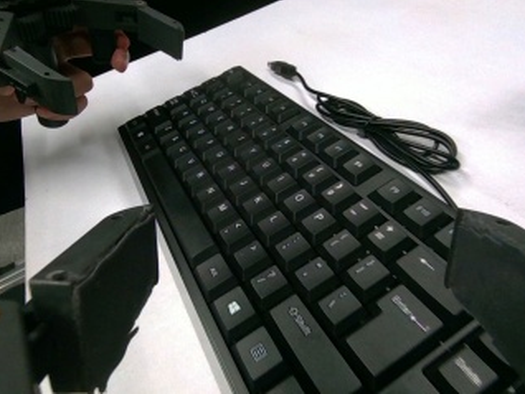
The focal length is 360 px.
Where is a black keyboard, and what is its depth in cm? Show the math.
Pixel: (307, 234)
Endpoints: (196, 308), (442, 202)
Apparent span = √((442 − 196)² + (308 − 202)²) = 268 px
True span ≈ 12.9 cm
Depth = focal length × true span ÷ apparent span = 360 × 12.9 ÷ 268 = 17.3 cm
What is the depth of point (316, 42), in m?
0.386
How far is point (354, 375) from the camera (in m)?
0.131
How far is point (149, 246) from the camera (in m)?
0.085
